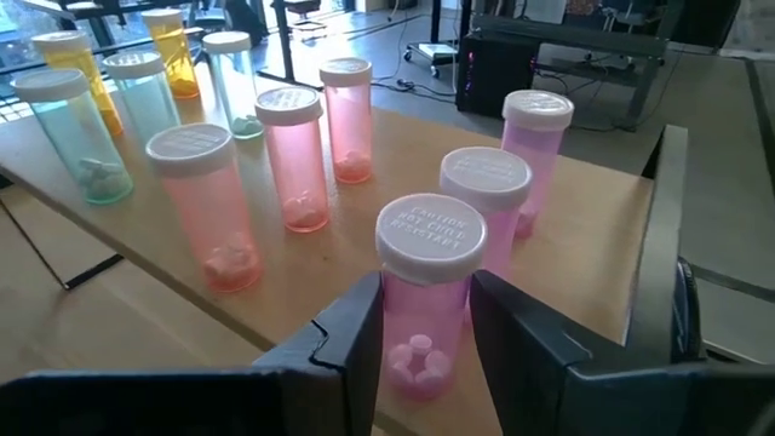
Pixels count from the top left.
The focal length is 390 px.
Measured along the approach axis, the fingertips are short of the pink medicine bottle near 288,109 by 0.059 m.
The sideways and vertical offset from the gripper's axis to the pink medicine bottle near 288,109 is 0.051 m to the left and 0.042 m up.
